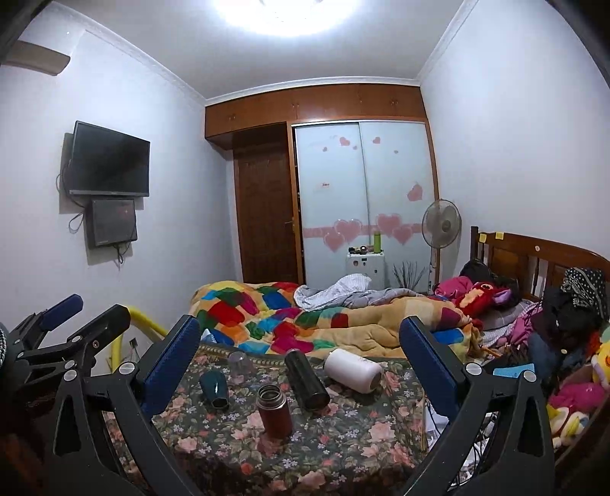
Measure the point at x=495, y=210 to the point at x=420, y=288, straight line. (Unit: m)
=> about 1.22 m
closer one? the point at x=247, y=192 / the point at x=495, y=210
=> the point at x=495, y=210
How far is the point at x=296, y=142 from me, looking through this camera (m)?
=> about 2.28 m
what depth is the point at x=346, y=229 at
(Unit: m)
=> about 2.33 m
